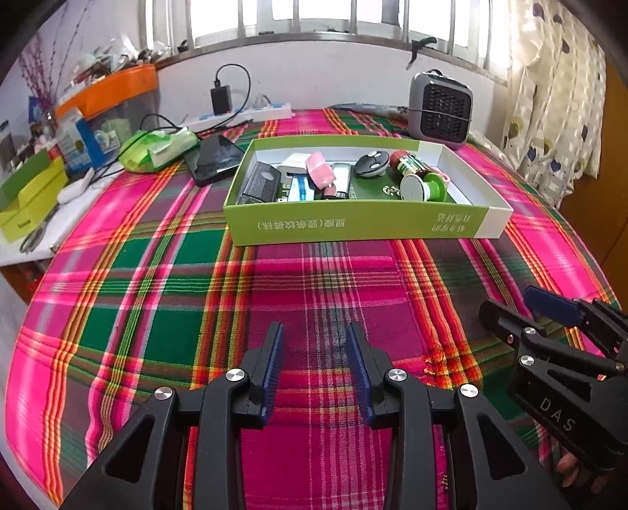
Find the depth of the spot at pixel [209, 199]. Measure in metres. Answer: 0.219
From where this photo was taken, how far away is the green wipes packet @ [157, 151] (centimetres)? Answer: 25.4
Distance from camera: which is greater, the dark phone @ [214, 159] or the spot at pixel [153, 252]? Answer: dark phone @ [214, 159]
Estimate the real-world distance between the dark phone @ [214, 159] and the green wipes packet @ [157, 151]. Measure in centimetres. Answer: 9.1
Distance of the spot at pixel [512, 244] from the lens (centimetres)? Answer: 17.7
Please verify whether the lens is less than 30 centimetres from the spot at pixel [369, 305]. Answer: yes
